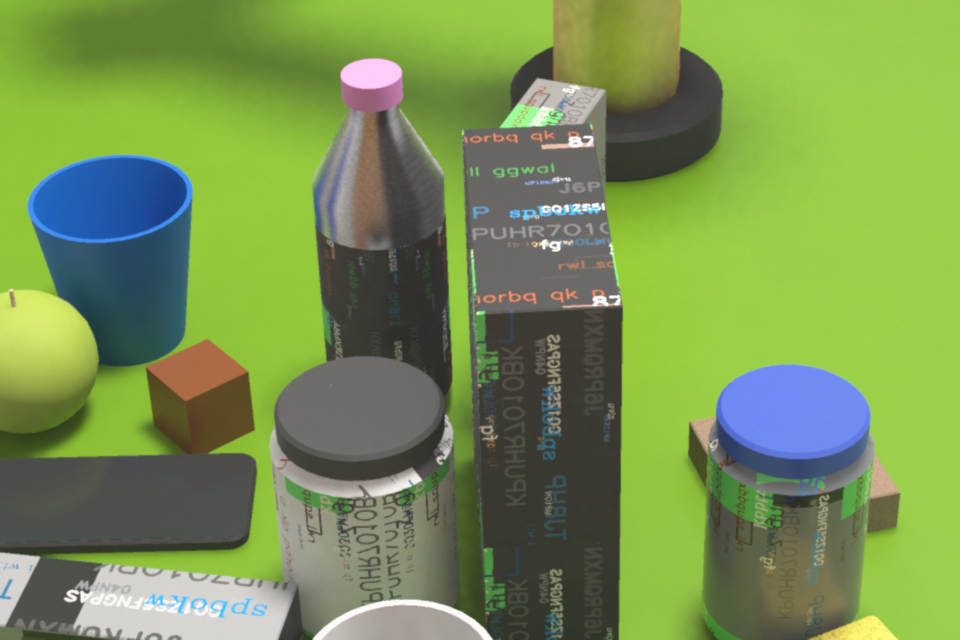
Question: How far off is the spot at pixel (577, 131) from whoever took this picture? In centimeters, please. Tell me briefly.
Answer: Roughly 105.1 centimeters.

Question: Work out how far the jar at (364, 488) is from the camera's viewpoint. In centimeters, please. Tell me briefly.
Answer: Roughly 99.2 centimeters.

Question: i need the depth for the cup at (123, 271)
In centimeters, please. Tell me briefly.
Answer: Depth: 119.8 centimeters.

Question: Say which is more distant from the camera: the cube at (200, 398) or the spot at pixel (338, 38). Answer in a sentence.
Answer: The spot at pixel (338, 38) is deeper.

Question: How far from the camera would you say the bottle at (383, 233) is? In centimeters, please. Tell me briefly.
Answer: About 111.0 centimeters from the camera.

